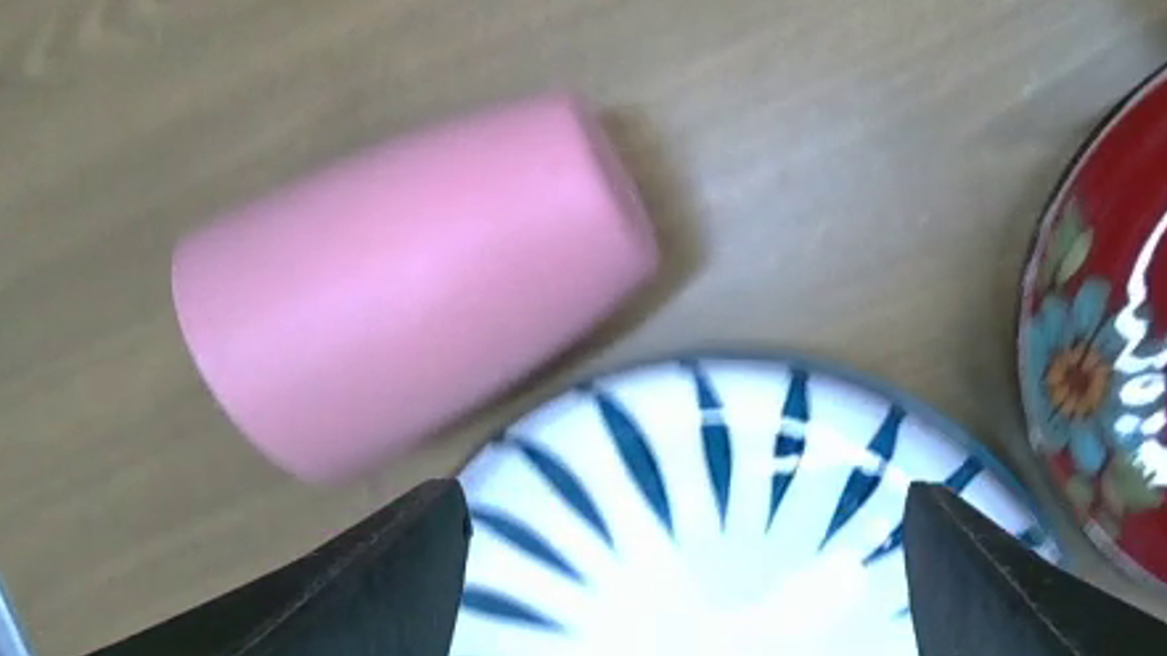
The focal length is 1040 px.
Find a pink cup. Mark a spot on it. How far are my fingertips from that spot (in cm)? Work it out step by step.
Where the fingertips would meet: at (682, 503), depth ≈ 14.9 cm
Pink cup: at (416, 287), depth ≈ 24.4 cm
Ahead = object depth - fingertip depth = 24.4 - 14.9 = 9.5 cm
Right of the fingertips ≈ -6.7 cm
Down from the fingertips ≈ -3.9 cm
Distance = √(ahead² + right² + down²) = √(9.5² + (-6.7)² + (-3.9)²) = 12.3 cm
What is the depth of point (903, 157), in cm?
29.0
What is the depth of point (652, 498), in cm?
29.2
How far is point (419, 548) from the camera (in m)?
0.128
